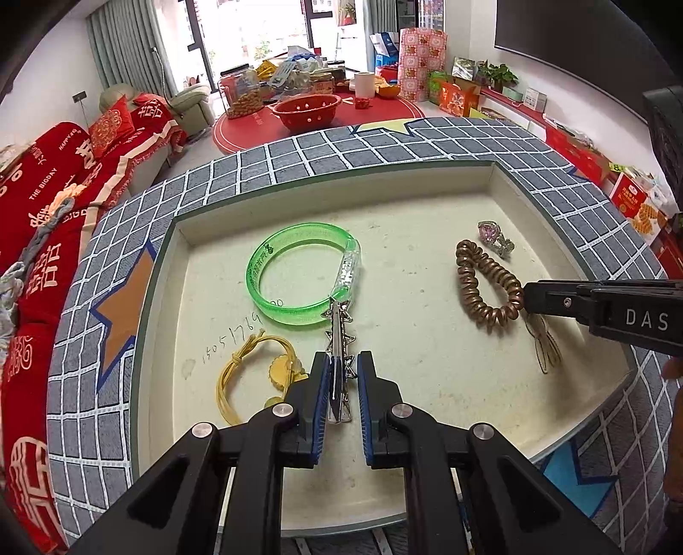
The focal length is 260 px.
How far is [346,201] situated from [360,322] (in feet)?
0.336

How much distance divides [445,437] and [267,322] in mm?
120

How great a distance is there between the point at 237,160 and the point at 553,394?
39.6 cm

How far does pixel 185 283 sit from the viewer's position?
18.0 cm

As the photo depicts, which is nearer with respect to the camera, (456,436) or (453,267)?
(456,436)

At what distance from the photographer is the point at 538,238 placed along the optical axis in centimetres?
16.5

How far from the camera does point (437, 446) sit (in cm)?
6.1

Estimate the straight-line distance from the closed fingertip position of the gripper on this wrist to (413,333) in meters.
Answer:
0.043

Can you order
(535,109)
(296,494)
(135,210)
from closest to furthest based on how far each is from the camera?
(296,494), (135,210), (535,109)

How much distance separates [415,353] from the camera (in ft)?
0.449

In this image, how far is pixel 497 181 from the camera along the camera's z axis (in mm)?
195

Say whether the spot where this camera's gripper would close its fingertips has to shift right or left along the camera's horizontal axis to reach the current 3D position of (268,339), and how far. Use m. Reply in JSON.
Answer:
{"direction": "left", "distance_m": 0.040}

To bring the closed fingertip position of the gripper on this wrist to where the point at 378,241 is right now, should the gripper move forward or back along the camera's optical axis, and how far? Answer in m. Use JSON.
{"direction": "forward", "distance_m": 0.053}

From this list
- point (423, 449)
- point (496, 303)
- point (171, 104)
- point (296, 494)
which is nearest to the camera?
point (423, 449)

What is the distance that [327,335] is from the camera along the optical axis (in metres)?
0.144

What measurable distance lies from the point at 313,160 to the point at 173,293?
7.86 inches

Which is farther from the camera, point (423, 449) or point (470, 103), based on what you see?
point (470, 103)

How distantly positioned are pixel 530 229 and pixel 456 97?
214.4 centimetres

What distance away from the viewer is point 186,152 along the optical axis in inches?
67.11

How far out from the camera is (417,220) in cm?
19.4

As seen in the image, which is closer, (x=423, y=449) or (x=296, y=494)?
(x=423, y=449)

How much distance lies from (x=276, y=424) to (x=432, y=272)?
0.134 meters

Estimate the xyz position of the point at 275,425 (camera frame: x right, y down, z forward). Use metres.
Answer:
(-0.021, 0.040, 0.070)

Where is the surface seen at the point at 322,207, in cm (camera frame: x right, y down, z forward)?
(-1.7, -6.7, 20.0)

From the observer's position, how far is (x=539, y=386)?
0.117m

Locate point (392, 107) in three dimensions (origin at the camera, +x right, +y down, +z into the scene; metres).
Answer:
(0.151, -0.584, 0.675)

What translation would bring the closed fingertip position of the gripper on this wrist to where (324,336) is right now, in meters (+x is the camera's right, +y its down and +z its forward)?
(-0.011, -0.010, 0.016)
